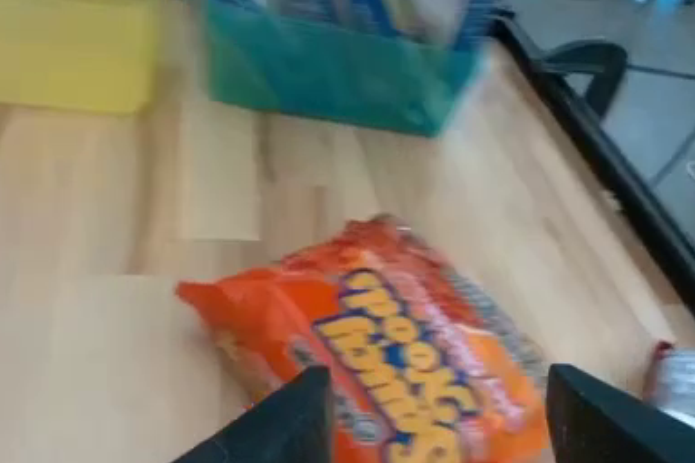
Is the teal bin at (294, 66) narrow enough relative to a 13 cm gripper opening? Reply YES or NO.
YES
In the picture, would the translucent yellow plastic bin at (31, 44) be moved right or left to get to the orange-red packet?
right
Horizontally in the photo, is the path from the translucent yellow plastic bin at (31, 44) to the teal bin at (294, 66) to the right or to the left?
right
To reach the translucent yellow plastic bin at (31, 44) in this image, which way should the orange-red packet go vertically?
up
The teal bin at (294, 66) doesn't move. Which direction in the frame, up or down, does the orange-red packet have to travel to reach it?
up
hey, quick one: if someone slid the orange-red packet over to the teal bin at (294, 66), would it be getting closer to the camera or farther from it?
farther
